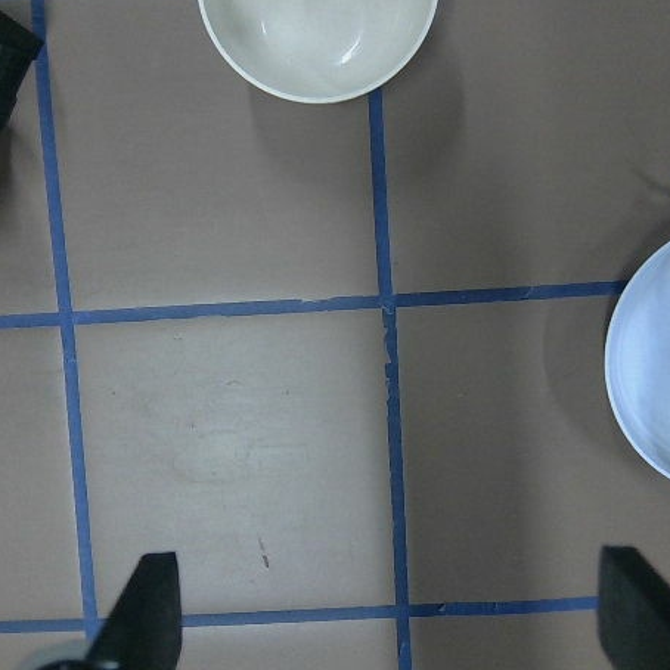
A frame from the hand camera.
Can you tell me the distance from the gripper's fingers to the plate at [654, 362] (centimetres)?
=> 41.2 cm
